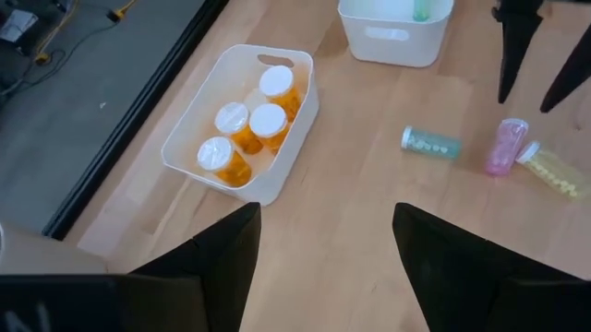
How far is the pink bottle seen at (512, 130) beyond where the jaws currently end, along the gripper axis?
About 22.8 cm.
How big is the sideways gap from the hand to the translucent teal bottle seen at (428, 143), and which way?
Right: 14.5 cm.
How far forward, along the gripper's axis, is the translucent teal bottle seen at (428, 143) from the tips of the jaws?
About 25.2 cm.
how far is the pink bottle seen at (512, 130) off the gripper centerline, left or right?
Right: 22.7 cm.
